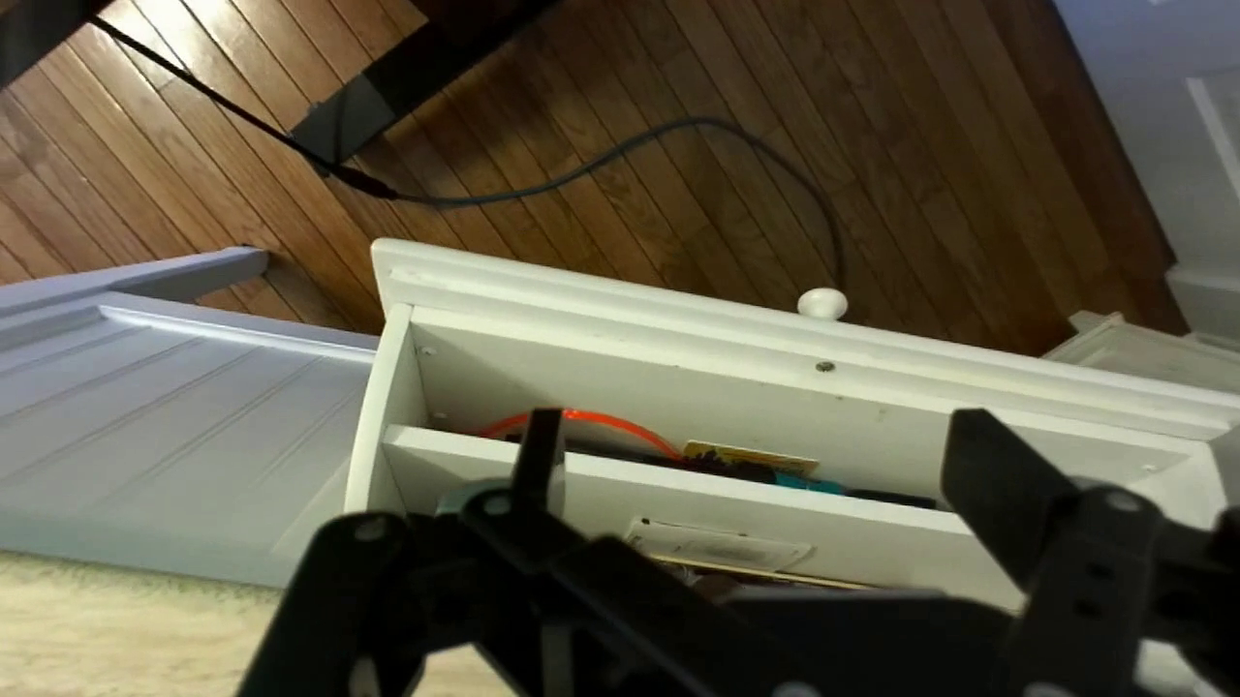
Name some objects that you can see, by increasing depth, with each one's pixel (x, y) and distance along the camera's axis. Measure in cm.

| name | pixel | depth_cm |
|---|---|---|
| white cabinet | [468, 343] | 38.0 |
| yellow card | [801, 467] | 46.6 |
| white door | [1165, 73] | 109.2 |

